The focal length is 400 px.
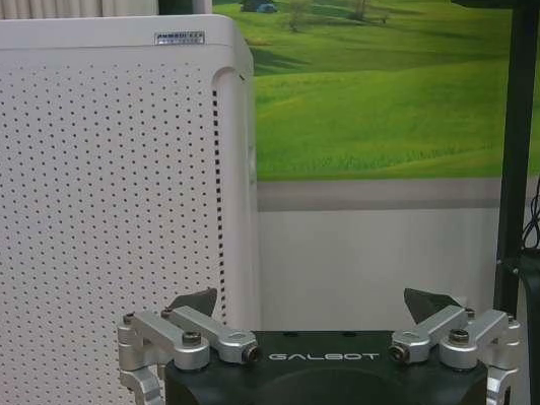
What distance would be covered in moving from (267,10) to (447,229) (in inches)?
29.73

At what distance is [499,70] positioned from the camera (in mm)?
995

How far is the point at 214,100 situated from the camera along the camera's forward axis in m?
0.57

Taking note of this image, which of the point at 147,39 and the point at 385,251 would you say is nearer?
the point at 147,39

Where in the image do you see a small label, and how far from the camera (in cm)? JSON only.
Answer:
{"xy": [180, 38], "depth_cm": 55.8}

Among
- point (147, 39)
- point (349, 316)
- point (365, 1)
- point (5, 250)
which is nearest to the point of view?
point (147, 39)

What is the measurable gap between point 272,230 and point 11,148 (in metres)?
0.67

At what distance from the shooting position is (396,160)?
1.06 m

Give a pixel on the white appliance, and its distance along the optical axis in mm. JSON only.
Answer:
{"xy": [85, 210], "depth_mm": 605}

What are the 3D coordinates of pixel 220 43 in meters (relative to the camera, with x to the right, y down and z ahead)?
(-0.068, -0.222, 0.561)

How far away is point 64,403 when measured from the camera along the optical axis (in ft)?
2.16

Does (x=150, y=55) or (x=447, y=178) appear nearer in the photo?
(x=150, y=55)

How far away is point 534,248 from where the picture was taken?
1.05 metres

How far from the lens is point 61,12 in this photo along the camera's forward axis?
929 mm

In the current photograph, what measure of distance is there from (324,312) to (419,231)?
35.3cm

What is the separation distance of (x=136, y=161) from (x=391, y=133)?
70.1 cm

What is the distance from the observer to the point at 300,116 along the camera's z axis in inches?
41.88

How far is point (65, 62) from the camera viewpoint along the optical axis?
57.5cm

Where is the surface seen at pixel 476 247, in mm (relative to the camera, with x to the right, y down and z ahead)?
(571, 124, 1072)
